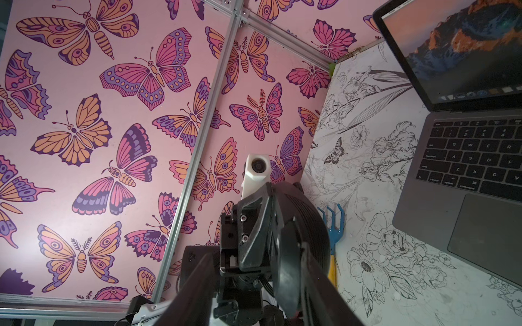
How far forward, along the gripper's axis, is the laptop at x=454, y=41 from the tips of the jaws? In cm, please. 22.0 centimetres
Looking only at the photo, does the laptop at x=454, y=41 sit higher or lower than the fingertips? higher
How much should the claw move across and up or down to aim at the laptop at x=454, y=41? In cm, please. right: 25.8 centimetres, up: 11.0 centimetres
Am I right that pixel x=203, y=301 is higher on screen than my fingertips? no
